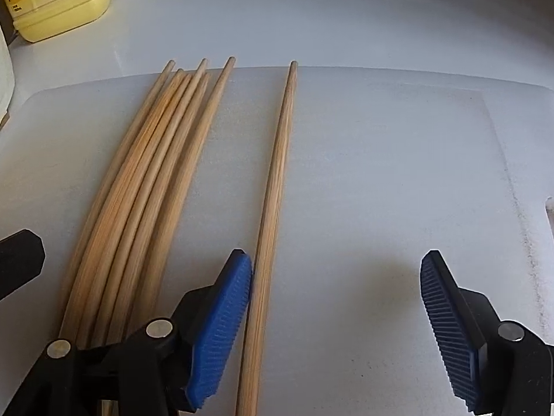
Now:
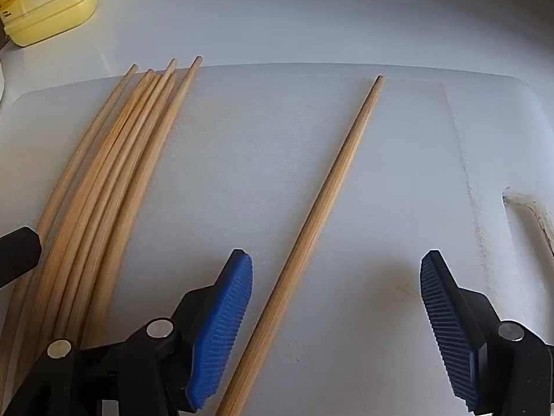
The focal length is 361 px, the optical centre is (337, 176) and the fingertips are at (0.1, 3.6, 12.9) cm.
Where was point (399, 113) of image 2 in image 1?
[440, 122]
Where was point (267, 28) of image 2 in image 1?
[297, 29]
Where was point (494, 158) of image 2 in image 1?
[534, 168]
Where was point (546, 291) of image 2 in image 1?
out of view
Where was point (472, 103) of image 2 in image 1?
[510, 113]
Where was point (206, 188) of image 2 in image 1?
[252, 195]
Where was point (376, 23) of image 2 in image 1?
[407, 28]
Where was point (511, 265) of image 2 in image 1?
out of view
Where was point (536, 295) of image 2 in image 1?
out of view
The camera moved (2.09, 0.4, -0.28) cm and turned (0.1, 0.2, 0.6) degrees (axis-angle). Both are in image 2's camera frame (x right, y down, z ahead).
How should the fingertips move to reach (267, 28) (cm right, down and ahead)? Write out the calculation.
Match in image 1: (297, 29)
Lens distortion: too large to triangulate
Depth ≈ 25.4 cm
Right of the camera ≈ -5.3 cm
Down from the camera ≈ -11.3 cm
Offset = (right, down, depth) − fingertips = (-5.3, -11.3, 25.4) − (0.1, 3.6, 12.9) = (-5.4, -14.9, 12.5) cm
Between the fingers? no
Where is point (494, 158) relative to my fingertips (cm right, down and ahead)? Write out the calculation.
Match in image 1: (534, 168)
Lens distortion: too large to triangulate
Depth ≈ 16.1 cm
Right of the camera ≈ 7.5 cm
Down from the camera ≈ -0.9 cm
Offset = (right, down, depth) − fingertips = (7.5, -0.9, 16.1) − (0.1, 3.6, 12.9) = (7.4, -4.5, 3.2) cm
Between the fingers? no
